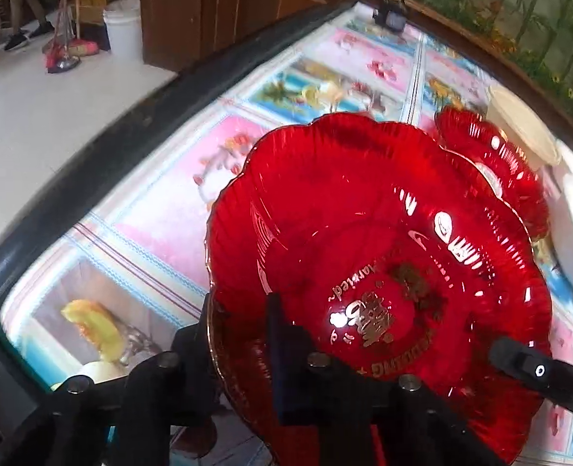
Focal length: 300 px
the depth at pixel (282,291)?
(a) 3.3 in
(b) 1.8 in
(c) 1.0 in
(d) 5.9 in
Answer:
(d) 5.9 in
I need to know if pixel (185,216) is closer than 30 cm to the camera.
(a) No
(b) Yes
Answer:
(b) Yes
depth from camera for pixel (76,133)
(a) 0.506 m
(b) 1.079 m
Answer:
(b) 1.079 m
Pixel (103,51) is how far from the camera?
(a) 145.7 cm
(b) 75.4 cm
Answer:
(a) 145.7 cm
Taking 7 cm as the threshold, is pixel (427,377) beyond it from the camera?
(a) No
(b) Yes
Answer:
(b) Yes
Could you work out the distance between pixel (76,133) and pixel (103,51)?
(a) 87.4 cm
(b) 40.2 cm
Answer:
(a) 87.4 cm
